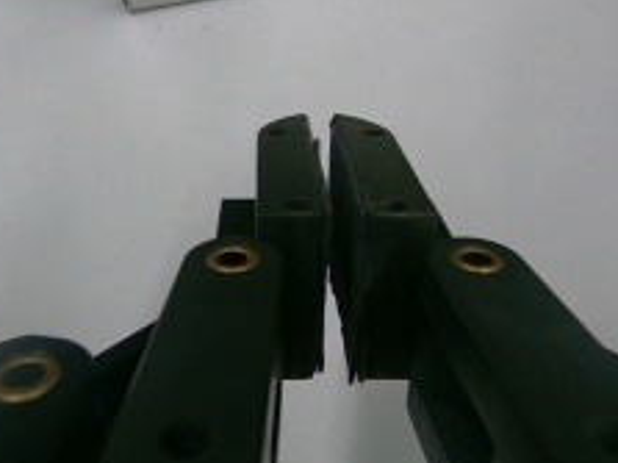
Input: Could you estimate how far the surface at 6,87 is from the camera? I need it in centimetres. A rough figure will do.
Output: Estimated at 16 cm.
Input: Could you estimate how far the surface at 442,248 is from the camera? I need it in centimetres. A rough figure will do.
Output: Estimated at 8 cm.
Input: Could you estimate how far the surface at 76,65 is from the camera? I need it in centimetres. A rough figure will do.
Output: Estimated at 16 cm.
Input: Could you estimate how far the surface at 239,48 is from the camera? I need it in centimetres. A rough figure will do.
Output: Estimated at 17 cm.
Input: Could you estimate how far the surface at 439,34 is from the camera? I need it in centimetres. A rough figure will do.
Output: Estimated at 17 cm.
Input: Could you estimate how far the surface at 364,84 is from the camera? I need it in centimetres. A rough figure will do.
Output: Estimated at 17 cm.
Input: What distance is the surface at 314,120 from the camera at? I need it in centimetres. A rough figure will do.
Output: Somewhere near 16 cm.
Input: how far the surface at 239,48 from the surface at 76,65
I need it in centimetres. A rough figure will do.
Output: Just about 5 cm.
